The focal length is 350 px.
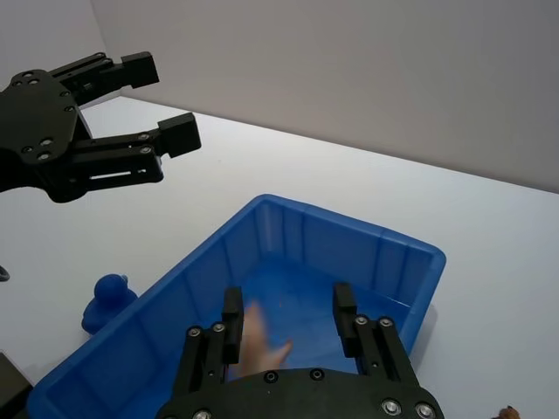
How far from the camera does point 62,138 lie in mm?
162

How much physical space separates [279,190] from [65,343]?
0.295 metres

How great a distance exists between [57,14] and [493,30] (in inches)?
29.78

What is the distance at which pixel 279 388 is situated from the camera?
107 mm

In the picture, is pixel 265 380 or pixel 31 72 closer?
pixel 265 380

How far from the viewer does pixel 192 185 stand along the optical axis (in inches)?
19.76

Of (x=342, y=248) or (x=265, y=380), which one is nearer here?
(x=265, y=380)

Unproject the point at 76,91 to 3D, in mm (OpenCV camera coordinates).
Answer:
(-120, -71, 202)

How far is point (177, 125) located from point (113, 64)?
76 millimetres

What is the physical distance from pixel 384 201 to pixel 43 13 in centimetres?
72.3

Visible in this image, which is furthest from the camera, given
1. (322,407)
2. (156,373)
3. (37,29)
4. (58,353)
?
(37,29)

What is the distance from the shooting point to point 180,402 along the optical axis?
0.103 m

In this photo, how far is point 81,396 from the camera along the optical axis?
217mm

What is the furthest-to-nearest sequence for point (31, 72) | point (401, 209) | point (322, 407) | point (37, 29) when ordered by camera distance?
point (37, 29), point (401, 209), point (31, 72), point (322, 407)

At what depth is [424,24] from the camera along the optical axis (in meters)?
0.417

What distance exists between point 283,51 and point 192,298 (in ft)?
1.373

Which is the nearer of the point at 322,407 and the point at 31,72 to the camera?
the point at 322,407

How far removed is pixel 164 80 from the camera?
2.373ft

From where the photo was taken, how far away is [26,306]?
345 millimetres

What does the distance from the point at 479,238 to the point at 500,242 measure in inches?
0.80

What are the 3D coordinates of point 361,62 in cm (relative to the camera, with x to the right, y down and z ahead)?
(11.7, -20.9, 48.4)

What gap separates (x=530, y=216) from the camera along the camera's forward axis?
1.301 feet

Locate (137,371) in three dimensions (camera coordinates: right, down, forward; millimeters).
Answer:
(-104, 120, 253)
